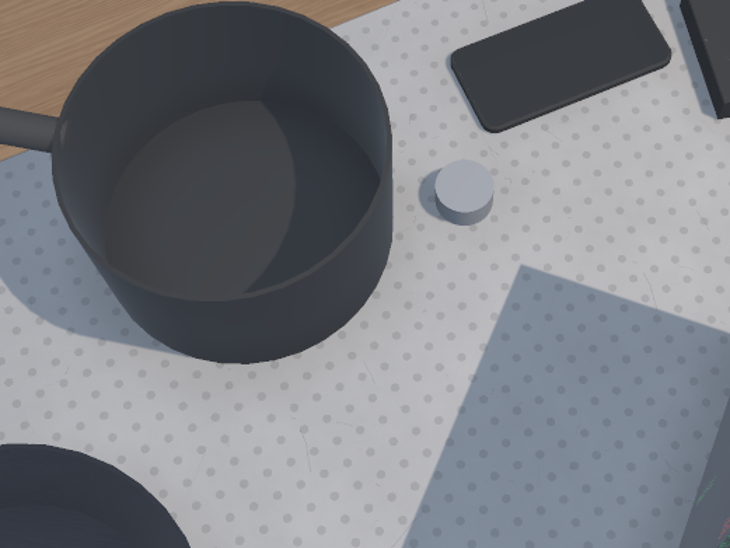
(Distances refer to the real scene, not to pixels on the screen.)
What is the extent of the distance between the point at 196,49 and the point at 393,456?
0.29 m

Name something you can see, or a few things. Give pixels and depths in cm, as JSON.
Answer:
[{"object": "cylinder", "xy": [464, 192], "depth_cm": 88.6}, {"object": "phone", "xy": [559, 59], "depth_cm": 93.6}]

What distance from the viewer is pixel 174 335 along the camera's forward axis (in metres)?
0.84

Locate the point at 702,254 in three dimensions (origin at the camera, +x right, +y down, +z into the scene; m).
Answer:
(0.222, -0.013, 0.882)

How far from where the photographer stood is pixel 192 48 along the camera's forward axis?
0.87m

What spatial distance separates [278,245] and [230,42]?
13.5cm

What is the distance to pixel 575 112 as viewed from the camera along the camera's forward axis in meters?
0.93

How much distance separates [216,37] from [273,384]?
22.4cm

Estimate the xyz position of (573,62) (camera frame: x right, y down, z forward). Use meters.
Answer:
(0.145, -0.147, 0.935)

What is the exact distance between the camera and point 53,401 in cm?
86.6

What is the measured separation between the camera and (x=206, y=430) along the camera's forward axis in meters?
0.85

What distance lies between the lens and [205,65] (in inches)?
35.22

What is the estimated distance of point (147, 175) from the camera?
92.1 centimetres

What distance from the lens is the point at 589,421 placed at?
0.84 meters
